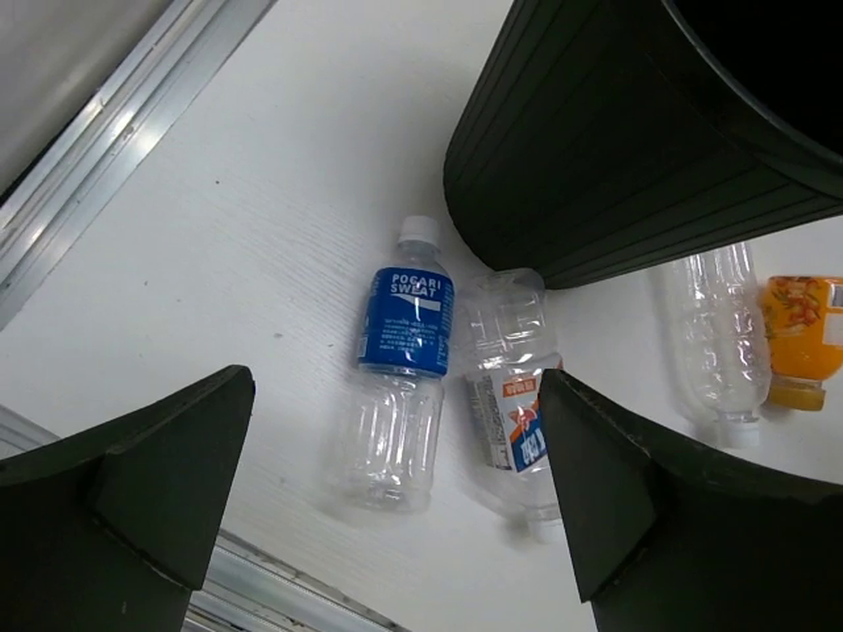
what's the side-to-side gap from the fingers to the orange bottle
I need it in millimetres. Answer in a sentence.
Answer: The left/right gap between the gripper fingers and the orange bottle measures 340 millimeters right.
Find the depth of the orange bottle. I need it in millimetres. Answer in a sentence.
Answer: The z-distance from the camera to the orange bottle is 438 millimeters.
